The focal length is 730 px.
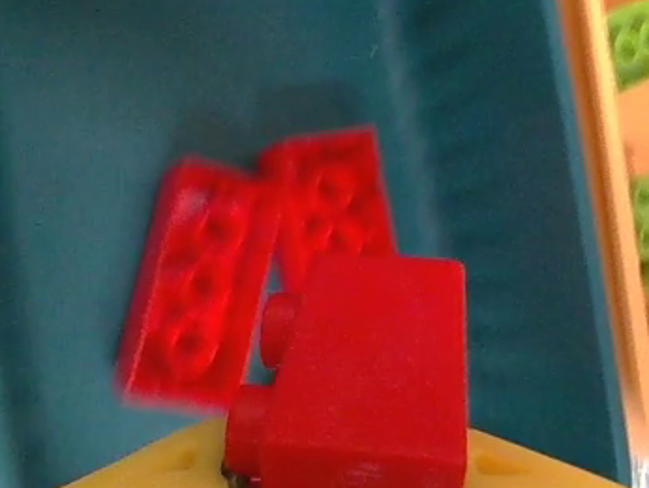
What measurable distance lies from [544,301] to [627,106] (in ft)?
0.415

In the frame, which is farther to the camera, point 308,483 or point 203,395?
point 203,395

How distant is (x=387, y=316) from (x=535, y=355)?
166 mm

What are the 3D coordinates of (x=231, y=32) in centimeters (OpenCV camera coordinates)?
(-3.0, -6.7, 22.9)

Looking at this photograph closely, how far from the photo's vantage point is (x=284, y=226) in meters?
0.216

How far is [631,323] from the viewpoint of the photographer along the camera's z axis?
21.7cm

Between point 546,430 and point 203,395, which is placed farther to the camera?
point 546,430

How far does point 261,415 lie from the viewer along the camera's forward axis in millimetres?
73

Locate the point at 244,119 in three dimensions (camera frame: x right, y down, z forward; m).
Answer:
(-0.025, -0.040, 0.231)

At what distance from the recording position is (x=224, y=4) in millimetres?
228

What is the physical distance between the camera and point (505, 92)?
0.731 feet

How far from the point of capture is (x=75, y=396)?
20.7 centimetres

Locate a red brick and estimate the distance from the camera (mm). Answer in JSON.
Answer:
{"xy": [362, 402], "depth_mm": 69}

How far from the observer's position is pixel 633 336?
0.712ft

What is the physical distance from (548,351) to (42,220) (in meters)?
0.155

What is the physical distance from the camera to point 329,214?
8.66 inches

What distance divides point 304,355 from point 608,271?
0.564 feet
